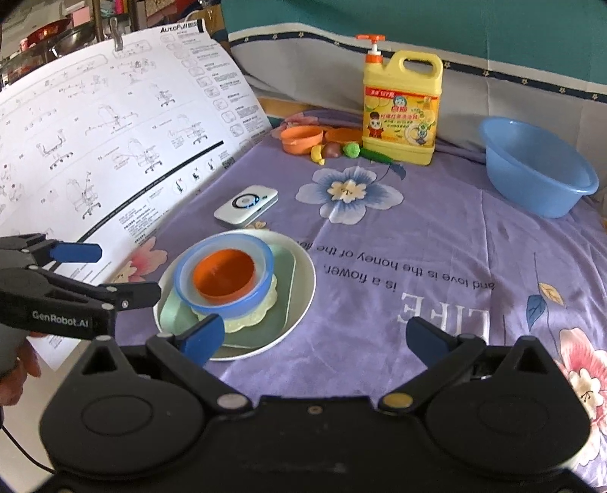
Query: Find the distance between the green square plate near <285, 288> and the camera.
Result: 29.1 cm.
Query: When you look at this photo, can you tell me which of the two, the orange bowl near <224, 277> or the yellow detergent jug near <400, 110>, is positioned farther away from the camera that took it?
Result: The yellow detergent jug.
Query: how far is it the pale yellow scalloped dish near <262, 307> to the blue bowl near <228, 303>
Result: 4.4 cm.
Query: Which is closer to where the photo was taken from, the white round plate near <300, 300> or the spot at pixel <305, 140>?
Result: The white round plate near <300, 300>.
